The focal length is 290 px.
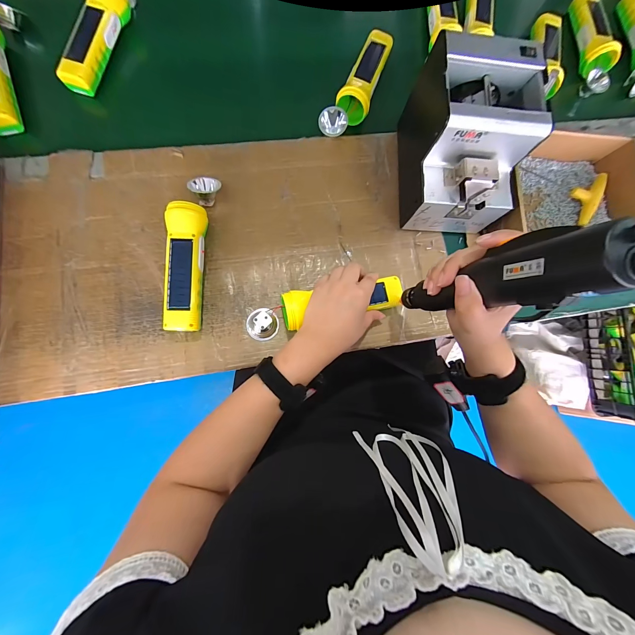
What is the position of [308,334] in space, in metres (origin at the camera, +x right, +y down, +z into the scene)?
(-0.011, 0.020, 0.335)

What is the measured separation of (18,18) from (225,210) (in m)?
0.431

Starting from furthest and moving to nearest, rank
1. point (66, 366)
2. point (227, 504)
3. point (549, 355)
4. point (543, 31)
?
point (549, 355) > point (543, 31) > point (66, 366) > point (227, 504)

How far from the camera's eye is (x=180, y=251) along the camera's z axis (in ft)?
1.208

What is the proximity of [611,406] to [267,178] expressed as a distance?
114.9cm

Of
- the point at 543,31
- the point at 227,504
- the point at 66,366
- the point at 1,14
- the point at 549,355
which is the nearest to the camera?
the point at 227,504

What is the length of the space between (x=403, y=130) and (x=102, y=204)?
459mm

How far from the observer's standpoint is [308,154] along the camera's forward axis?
0.442 metres

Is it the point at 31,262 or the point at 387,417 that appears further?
the point at 387,417

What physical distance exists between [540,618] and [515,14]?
3.861 ft

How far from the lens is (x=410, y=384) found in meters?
0.517

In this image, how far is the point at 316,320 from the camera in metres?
0.338

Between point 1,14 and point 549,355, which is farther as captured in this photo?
point 549,355

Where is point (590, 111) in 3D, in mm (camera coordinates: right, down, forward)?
(561, -424, 588)

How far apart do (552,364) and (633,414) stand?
9.55 inches

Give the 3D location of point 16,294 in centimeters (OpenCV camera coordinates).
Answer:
(-39.4, -3.0, 37.4)

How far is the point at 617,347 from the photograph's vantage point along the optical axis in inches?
32.61

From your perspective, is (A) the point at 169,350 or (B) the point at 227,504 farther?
(A) the point at 169,350

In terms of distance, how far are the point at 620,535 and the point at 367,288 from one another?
30.4 cm

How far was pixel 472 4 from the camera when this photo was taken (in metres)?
0.491

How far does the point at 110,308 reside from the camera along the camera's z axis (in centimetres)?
38.4

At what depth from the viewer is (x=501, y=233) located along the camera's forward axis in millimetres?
221

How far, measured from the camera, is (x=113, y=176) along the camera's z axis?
41.1cm
